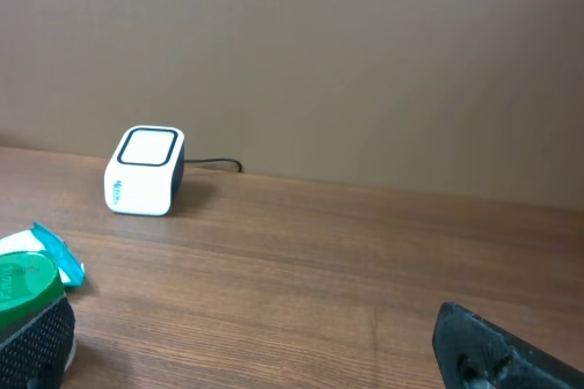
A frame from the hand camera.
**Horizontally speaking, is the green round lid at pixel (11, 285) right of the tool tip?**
no

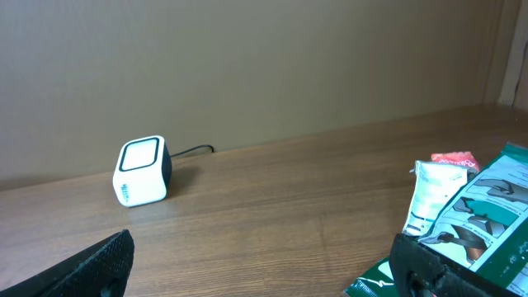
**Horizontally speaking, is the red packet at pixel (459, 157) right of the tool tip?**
yes

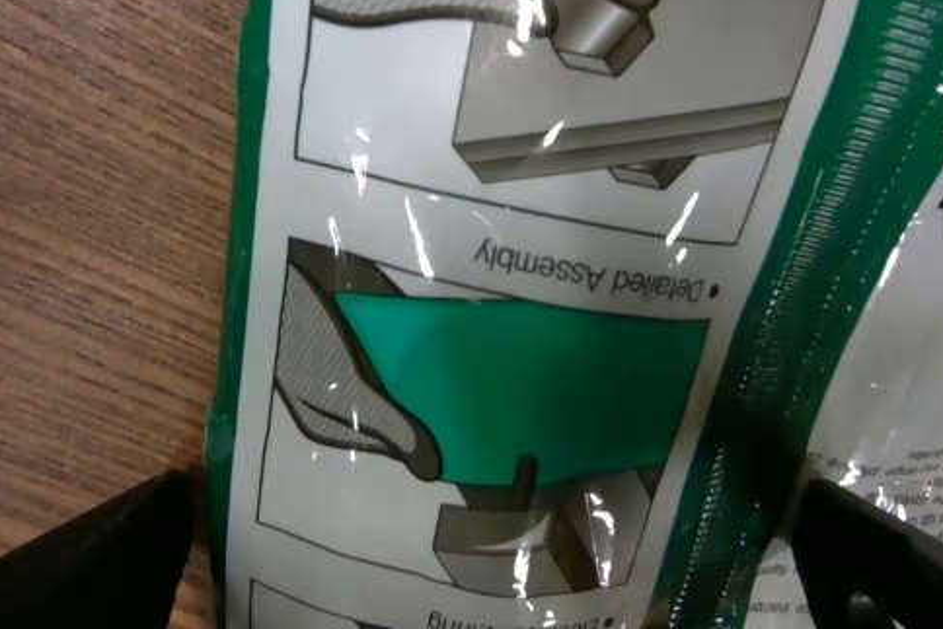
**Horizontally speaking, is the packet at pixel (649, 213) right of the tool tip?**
yes

